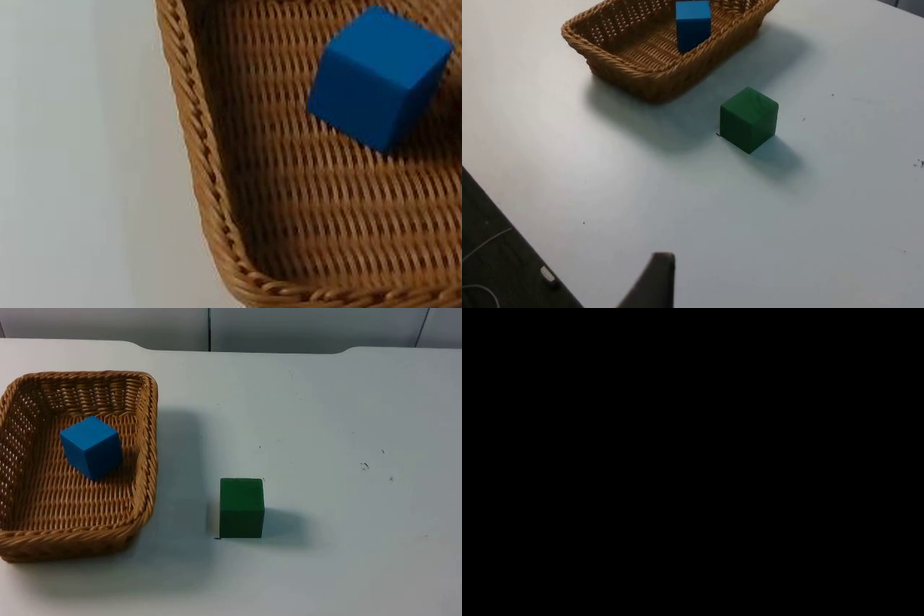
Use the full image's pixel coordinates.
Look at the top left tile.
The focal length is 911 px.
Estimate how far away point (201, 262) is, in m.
0.474
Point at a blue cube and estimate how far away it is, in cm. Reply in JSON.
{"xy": [378, 76], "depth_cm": 48.1}
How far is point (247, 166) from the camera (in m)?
0.507
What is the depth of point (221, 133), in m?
0.522
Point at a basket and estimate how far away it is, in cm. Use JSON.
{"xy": [188, 104], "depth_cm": 46.6}
